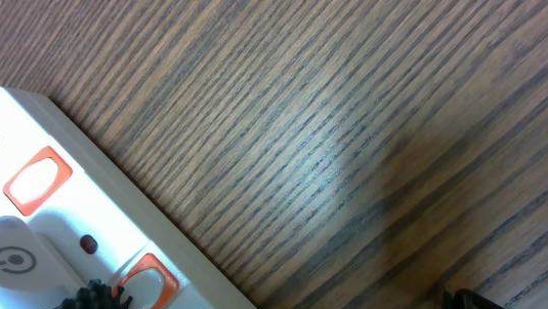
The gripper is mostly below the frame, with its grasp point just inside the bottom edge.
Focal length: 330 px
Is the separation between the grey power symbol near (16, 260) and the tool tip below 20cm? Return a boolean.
true
